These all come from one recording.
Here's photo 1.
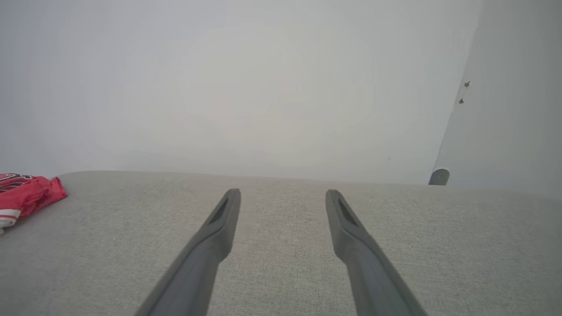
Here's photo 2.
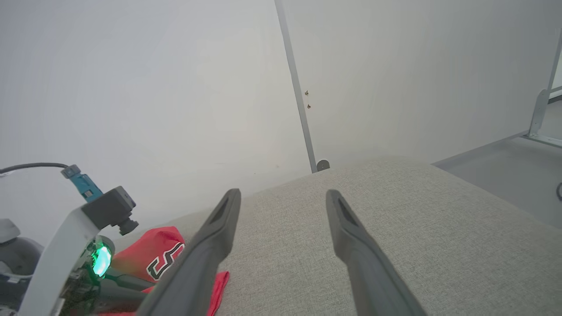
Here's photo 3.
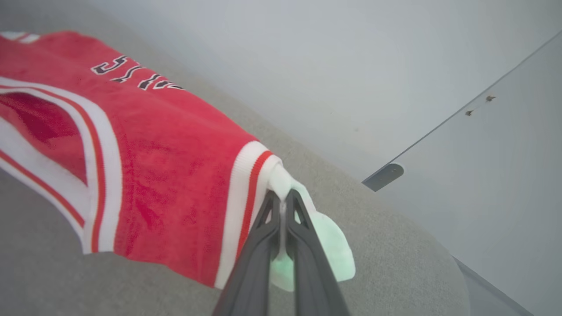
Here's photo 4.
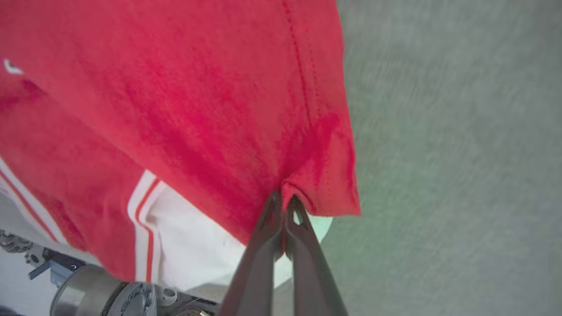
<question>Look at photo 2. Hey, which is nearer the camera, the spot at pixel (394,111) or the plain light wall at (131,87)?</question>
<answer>The plain light wall at (131,87).</answer>
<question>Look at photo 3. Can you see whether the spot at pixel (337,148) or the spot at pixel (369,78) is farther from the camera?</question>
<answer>The spot at pixel (337,148).</answer>
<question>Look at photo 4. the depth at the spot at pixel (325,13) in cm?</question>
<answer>8.1 centimeters.</answer>
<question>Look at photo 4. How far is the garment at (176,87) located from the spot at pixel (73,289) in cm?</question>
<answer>38.7 centimeters.</answer>
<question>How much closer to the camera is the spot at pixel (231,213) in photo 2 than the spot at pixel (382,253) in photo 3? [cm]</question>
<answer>18.2 centimeters.</answer>
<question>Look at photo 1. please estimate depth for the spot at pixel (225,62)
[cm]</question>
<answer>46.9 centimeters.</answer>
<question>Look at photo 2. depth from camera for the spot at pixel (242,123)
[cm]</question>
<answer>55.3 centimeters.</answer>
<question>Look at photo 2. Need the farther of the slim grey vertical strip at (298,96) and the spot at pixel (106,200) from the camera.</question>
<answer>The slim grey vertical strip at (298,96).</answer>
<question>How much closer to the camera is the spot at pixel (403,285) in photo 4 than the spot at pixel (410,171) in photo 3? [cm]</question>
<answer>38.6 centimeters.</answer>
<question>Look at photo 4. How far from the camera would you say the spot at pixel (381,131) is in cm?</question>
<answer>9.6 centimeters.</answer>
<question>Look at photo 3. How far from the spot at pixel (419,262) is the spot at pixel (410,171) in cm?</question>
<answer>27.1 centimeters.</answer>
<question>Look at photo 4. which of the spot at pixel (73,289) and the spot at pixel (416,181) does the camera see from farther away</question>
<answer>The spot at pixel (73,289).</answer>
